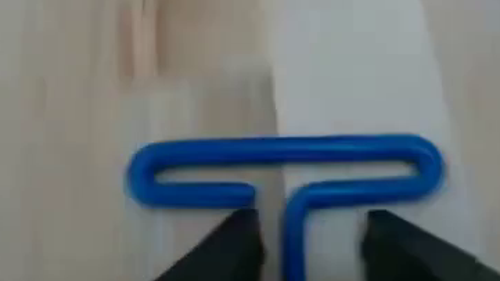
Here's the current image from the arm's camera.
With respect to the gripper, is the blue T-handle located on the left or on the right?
Left
